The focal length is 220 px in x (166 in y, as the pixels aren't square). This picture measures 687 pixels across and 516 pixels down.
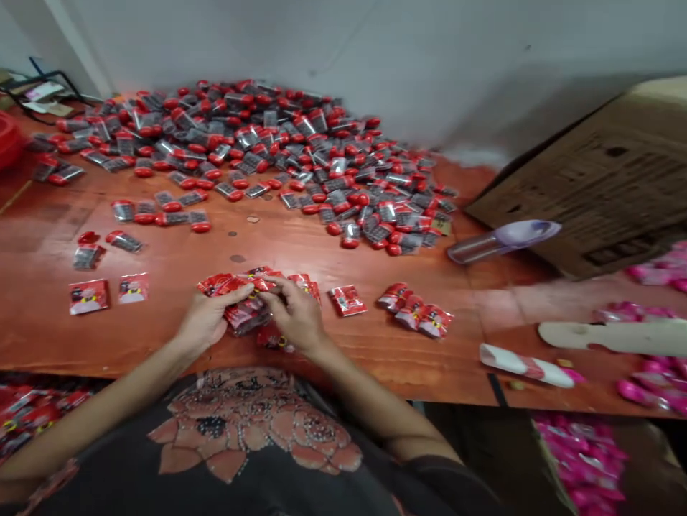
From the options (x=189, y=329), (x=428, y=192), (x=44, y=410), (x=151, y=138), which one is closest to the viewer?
(x=189, y=329)

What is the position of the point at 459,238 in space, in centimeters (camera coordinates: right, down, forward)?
(28.1, -6.6, 69.9)

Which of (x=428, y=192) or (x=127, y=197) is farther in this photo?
(x=428, y=192)

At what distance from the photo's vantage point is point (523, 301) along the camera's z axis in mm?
687

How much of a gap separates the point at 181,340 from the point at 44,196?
532mm

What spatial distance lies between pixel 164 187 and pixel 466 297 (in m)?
0.77

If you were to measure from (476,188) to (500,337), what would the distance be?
2.072 ft

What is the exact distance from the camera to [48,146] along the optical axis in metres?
0.34

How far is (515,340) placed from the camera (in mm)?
611

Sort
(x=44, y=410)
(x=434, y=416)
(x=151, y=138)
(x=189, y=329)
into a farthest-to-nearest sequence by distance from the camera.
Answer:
(x=434, y=416), (x=151, y=138), (x=44, y=410), (x=189, y=329)

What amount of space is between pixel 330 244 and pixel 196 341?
0.37 m

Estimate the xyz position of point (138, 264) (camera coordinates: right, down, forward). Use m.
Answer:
(-0.388, 0.016, 0.341)

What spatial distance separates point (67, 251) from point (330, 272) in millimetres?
518

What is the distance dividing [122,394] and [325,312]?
332 millimetres

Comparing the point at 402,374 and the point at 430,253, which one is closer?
the point at 402,374

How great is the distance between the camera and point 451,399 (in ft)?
1.53

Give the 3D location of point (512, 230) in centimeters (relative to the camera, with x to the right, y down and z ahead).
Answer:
(30.8, -7.0, 55.3)

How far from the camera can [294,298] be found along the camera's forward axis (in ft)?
0.90

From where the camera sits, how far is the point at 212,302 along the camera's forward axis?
0.810 feet

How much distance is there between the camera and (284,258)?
0.46 metres

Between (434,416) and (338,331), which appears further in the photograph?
(434,416)

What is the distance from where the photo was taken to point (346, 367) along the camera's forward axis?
0.30 meters

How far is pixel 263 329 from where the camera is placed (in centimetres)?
36.7
